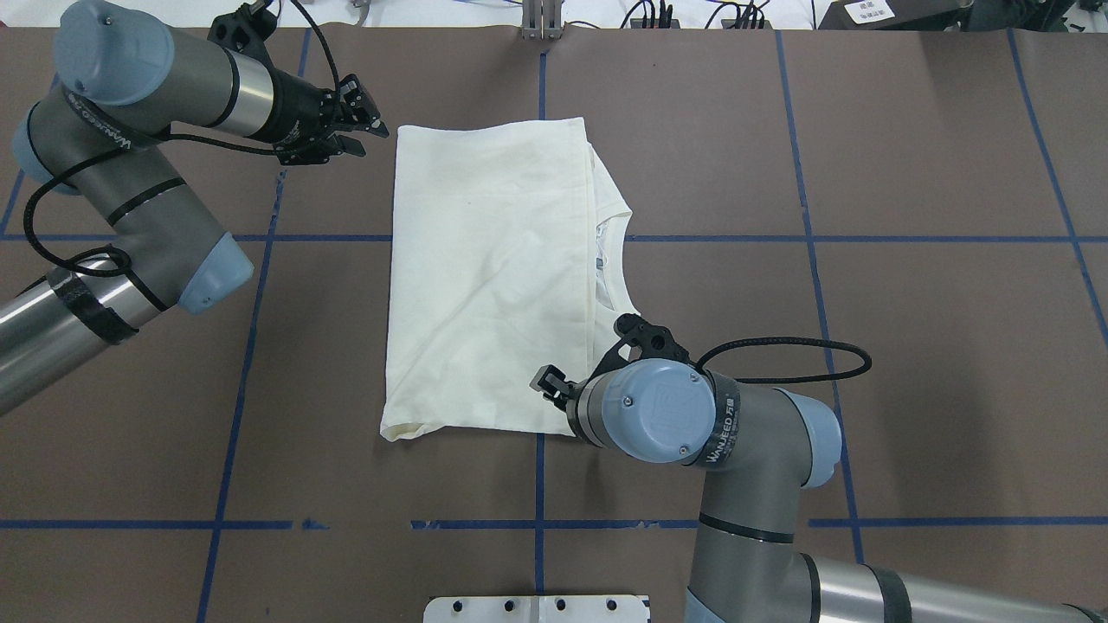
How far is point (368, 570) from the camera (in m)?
0.737
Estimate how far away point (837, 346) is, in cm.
83.3
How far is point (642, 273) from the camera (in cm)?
88.5
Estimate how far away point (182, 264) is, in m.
0.546
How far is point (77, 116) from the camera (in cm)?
49.5
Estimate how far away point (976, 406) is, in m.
0.820
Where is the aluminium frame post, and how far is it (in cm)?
(540, 19), 99.1 cm
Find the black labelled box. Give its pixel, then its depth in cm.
(845, 15), 111.8 cm
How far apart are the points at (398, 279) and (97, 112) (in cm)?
41.2
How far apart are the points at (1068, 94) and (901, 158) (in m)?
0.340
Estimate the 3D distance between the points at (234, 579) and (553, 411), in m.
0.437
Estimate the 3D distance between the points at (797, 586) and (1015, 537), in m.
0.502
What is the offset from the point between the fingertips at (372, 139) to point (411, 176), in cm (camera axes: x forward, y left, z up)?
15.2, -1.3, -1.3
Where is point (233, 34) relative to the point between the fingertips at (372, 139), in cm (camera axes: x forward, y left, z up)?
-15.7, 9.2, 6.1
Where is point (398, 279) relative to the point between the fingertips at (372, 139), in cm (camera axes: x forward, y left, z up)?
9.5, -0.8, -17.0
